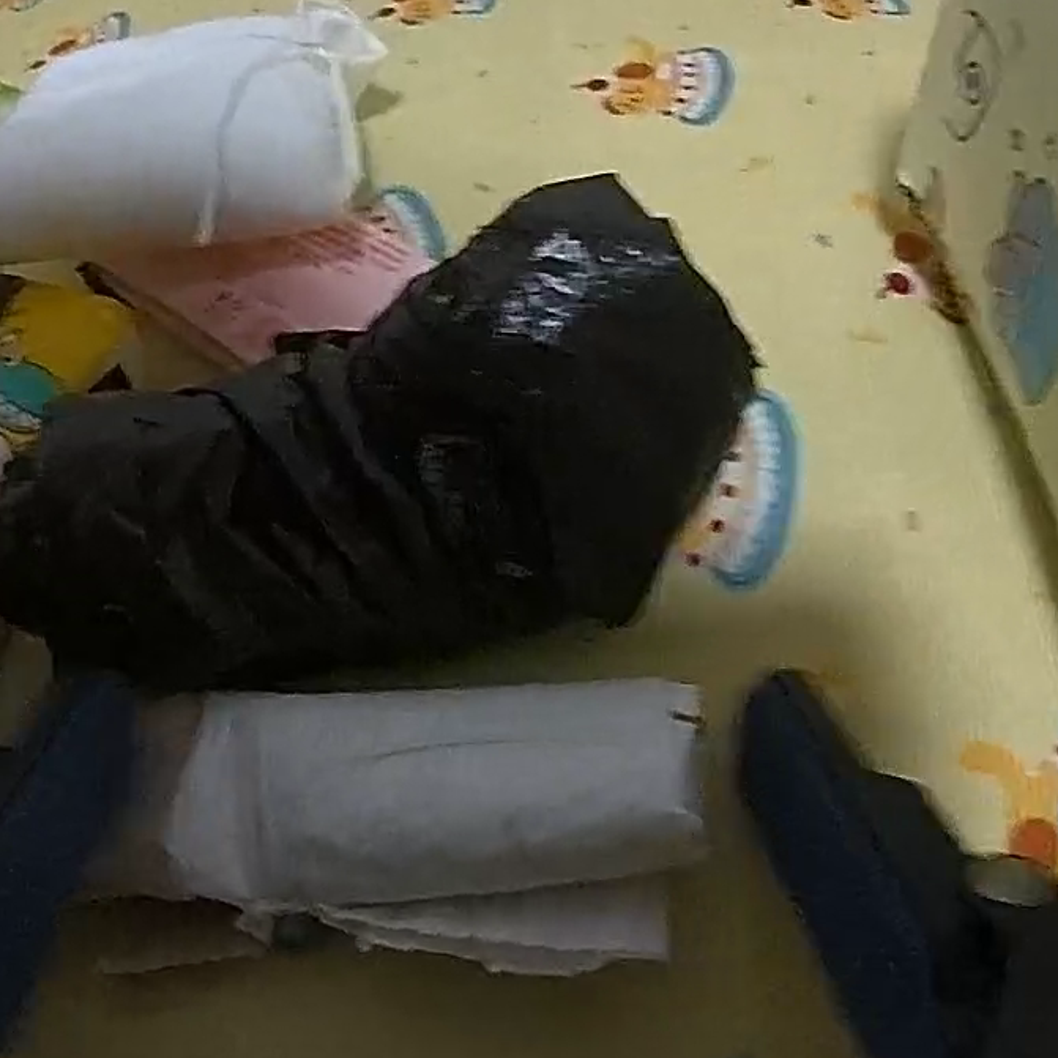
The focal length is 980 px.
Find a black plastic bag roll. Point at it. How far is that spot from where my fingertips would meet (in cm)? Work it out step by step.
Where the fingertips would meet: at (442, 694), depth ≈ 12.9 cm
Black plastic bag roll: at (481, 469), depth ≈ 12.0 cm
Forward = object depth - fingertip depth = 12.0 - 12.9 = -0.9 cm
Right of the fingertips ≈ 0.5 cm
Down from the fingertips ≈ -3.1 cm
Total distance = √(forward² + right² + down²) = √((-0.9)² + 0.5² + (-3.1)²) = 3.3 cm
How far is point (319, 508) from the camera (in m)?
0.120
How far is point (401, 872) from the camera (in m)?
0.101
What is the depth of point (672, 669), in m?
0.129
